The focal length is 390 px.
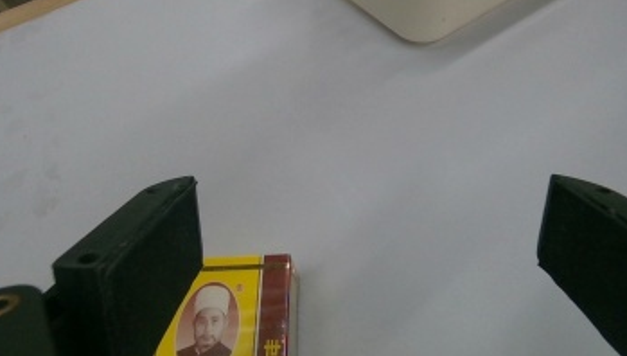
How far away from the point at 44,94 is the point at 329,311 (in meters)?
0.231

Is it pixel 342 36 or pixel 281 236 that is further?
pixel 342 36

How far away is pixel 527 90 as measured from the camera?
0.220 meters

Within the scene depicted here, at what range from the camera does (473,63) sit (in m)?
0.235

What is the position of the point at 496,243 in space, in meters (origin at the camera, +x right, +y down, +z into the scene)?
(0.082, 0.029, 0.172)

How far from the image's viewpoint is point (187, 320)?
144 mm

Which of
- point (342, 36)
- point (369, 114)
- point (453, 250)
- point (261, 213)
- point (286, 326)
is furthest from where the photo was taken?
point (342, 36)

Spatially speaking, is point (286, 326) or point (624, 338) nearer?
point (624, 338)

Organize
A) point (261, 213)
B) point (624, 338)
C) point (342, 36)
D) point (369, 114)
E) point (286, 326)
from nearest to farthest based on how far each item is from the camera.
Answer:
point (624, 338) → point (286, 326) → point (261, 213) → point (369, 114) → point (342, 36)

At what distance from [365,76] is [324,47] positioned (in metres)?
0.039

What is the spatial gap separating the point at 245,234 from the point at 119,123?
113 millimetres

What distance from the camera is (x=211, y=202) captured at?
19.9cm

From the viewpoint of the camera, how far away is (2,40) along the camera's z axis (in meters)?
0.292

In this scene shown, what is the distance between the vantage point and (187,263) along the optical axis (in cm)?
8.9

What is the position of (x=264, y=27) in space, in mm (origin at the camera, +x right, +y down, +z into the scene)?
(-34, -105, 273)

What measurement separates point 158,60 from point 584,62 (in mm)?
272

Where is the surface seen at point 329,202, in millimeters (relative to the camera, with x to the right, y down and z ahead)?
(8, 12, 192)

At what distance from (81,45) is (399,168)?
24.2 centimetres

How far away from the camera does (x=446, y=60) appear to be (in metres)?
0.239

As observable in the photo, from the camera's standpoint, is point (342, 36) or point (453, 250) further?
point (342, 36)

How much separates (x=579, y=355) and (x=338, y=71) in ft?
0.612

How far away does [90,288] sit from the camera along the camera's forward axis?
0.063 meters

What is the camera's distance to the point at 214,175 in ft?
0.681
